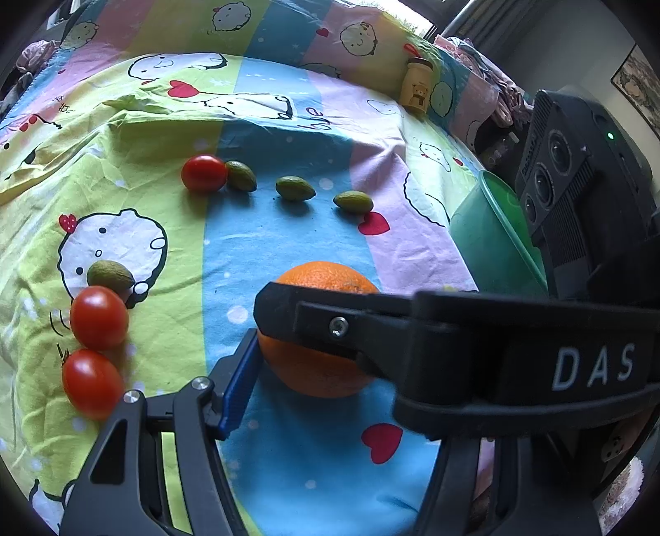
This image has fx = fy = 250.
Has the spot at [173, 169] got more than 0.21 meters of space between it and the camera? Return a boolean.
False
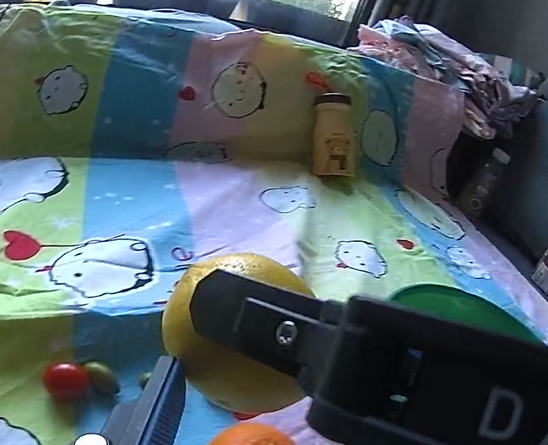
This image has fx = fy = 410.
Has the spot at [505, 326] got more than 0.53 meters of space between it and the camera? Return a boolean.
False
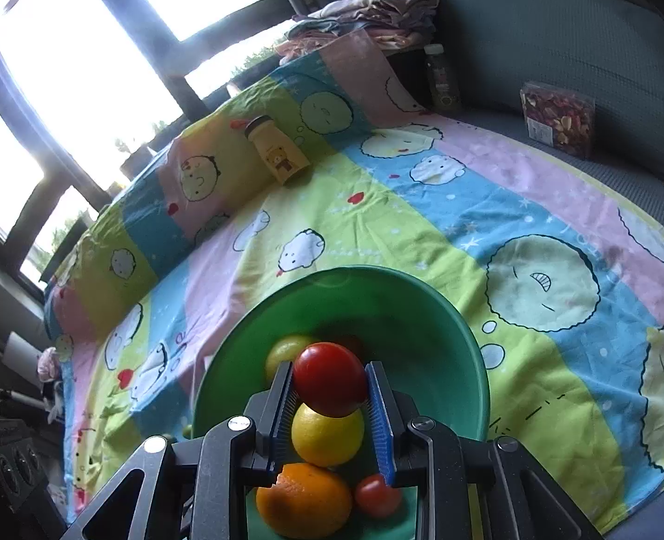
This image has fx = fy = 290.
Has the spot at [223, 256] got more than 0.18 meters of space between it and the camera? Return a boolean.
True
